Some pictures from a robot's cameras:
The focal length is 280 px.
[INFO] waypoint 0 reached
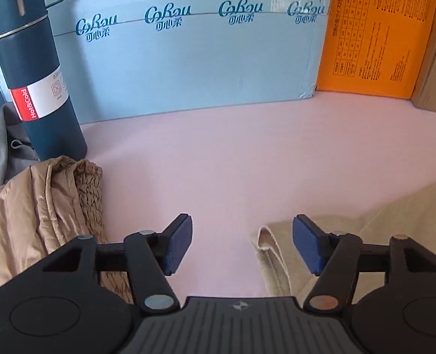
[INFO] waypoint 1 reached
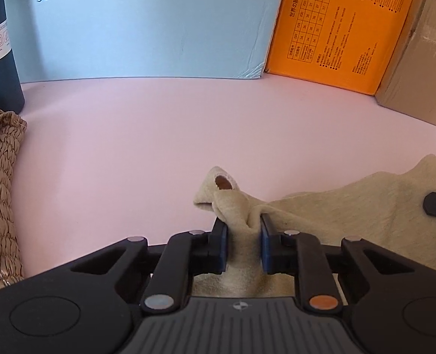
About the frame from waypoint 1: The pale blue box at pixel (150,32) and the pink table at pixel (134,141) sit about 15 cm from each other.
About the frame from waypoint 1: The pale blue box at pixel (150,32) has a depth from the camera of 32 cm.
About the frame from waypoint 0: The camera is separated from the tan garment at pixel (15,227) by 20 cm.
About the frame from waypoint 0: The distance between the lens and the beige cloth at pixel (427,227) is 23 cm.
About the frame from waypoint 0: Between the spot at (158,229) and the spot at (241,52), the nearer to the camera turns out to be the spot at (158,229).
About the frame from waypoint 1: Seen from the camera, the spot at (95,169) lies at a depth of 25 cm.
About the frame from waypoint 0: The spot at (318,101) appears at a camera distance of 42 cm.
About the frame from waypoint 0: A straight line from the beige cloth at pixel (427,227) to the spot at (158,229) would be 28 cm long.
